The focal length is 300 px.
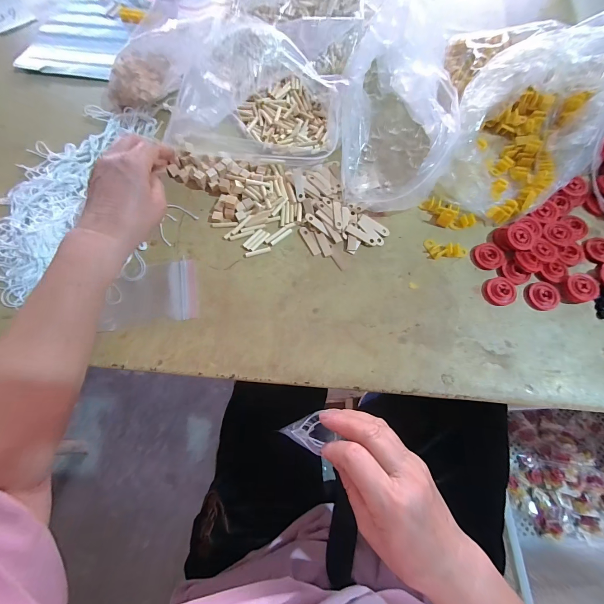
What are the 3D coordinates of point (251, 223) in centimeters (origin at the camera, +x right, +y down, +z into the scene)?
(-5.9, -9.2, 36.0)

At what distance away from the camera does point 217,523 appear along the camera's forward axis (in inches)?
14.68

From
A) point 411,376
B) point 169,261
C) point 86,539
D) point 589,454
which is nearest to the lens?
point 411,376

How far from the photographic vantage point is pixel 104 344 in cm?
31.9

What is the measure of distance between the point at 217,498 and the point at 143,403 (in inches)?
29.78

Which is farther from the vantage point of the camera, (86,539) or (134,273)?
(86,539)

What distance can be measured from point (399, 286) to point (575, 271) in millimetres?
200

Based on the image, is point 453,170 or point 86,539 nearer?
point 453,170

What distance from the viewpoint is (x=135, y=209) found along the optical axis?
28.8cm

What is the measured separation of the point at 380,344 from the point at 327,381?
7.0cm

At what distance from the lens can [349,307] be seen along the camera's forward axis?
337mm

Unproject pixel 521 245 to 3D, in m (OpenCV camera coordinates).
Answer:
(0.247, -0.063, 0.347)

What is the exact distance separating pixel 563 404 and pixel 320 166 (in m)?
0.37

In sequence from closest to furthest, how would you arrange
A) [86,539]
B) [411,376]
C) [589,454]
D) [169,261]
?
[411,376] → [169,261] → [86,539] → [589,454]

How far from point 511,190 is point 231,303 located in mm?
374

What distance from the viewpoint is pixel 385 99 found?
0.42m

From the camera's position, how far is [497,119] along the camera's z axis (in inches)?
16.04

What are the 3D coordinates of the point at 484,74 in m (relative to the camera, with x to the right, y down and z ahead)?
(0.200, -0.249, 0.336)

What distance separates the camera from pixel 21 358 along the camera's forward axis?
0.24 metres

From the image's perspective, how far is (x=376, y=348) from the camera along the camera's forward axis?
32.4 cm

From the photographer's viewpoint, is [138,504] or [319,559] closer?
[319,559]

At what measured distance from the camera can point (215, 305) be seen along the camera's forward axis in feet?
1.10

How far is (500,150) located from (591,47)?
0.391 ft
